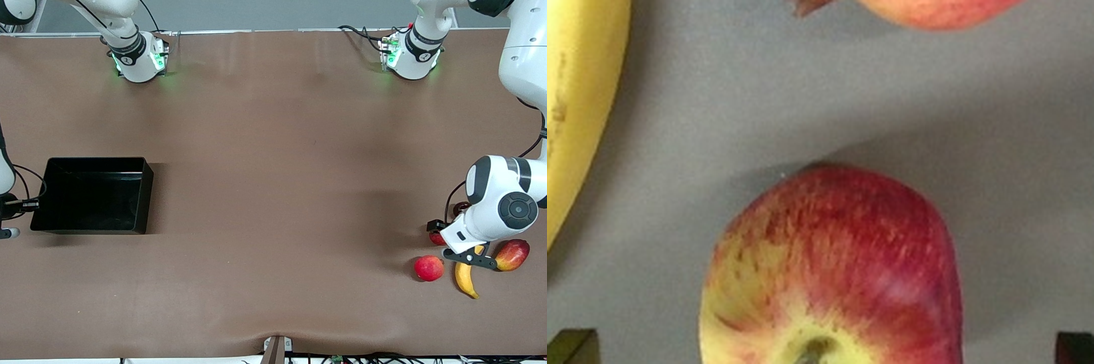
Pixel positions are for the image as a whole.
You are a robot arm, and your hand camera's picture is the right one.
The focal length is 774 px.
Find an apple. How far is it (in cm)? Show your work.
Location: (830, 323)
Edges: (698, 323), (960, 314)
Span in the image = sqrt((960 - 698)^2 + (323 - 314)^2) = 262 px
True span ≈ 6.3 cm
Distance from the camera = focal length * true span / span in the image = 774 * 6.3 / 262 = 18.6 cm
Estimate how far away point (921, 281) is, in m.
0.180
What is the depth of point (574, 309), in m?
0.255
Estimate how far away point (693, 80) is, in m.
0.233
